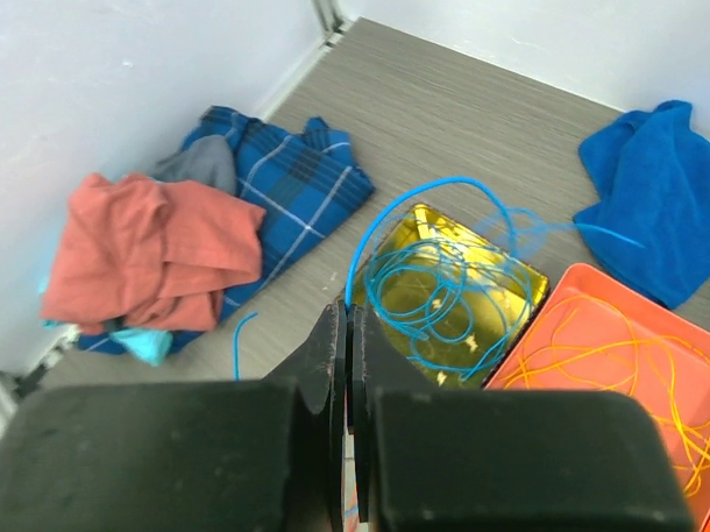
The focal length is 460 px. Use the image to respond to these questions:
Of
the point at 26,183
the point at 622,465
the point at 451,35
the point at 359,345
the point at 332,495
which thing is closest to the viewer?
the point at 622,465

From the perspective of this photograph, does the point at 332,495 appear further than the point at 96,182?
No

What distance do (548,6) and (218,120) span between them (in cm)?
42.6

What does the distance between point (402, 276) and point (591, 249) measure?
206mm

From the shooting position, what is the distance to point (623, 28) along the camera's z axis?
0.46 meters

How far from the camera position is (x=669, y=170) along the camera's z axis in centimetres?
44.5

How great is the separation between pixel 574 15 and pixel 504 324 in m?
0.34

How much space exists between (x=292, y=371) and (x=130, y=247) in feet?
1.54

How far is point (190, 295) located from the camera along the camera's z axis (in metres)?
0.51

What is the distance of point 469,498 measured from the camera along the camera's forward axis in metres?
0.03

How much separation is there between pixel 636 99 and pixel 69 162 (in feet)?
2.23

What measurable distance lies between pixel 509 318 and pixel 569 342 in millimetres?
63

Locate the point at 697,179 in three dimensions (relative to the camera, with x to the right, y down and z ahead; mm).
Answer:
(345, -87, 448)

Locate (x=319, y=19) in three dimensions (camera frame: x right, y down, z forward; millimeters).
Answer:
(-58, -402, 734)

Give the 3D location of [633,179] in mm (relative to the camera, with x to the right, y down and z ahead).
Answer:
(284, -88, 455)

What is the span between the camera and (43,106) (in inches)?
19.69

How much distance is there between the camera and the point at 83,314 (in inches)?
19.61

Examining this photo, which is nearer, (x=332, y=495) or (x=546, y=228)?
(x=332, y=495)

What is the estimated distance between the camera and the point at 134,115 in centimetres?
58.6

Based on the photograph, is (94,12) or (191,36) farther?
(191,36)

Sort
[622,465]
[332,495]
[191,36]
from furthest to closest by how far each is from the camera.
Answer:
1. [191,36]
2. [332,495]
3. [622,465]

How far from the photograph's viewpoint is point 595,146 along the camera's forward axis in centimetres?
51.6

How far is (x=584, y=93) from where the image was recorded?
1.827ft
